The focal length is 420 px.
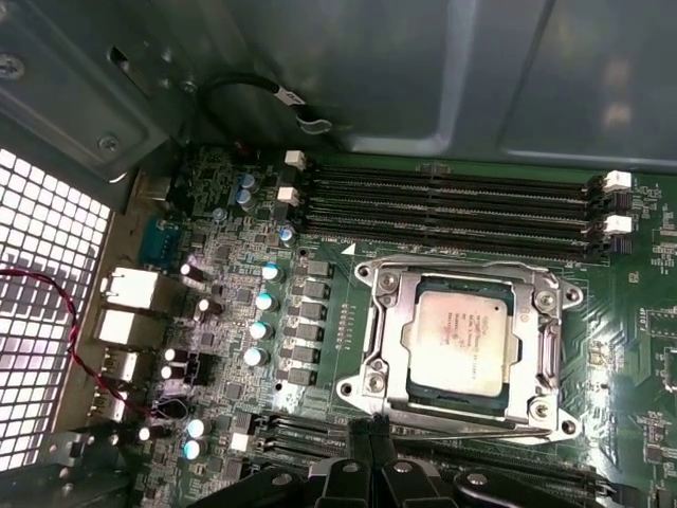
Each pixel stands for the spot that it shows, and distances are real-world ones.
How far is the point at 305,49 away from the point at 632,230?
164mm

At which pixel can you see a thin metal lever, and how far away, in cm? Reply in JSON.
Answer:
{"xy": [495, 434], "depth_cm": 17.5}

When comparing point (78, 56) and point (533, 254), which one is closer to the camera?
point (78, 56)

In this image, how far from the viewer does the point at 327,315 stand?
202mm

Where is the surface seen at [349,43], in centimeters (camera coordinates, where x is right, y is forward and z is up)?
(0.5, 15.4, 8.0)

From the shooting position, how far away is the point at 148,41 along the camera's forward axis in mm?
159

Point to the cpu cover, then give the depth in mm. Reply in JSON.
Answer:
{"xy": [465, 273], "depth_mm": 193}

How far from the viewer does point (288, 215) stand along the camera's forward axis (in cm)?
20.0

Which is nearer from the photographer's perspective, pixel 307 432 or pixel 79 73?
pixel 79 73

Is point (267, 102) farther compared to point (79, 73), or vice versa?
point (267, 102)

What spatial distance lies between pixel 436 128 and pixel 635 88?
7.7 cm

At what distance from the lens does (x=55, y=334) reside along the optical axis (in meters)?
0.17

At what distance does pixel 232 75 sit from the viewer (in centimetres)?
17.4

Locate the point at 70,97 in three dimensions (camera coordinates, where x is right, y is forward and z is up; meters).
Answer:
(-0.093, 0.145, 0.057)

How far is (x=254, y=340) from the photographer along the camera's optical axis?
205mm

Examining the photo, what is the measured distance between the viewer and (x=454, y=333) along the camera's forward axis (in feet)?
0.60

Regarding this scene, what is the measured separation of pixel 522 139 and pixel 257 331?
150mm

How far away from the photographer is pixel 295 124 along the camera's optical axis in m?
0.21

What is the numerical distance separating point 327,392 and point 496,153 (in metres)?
0.14
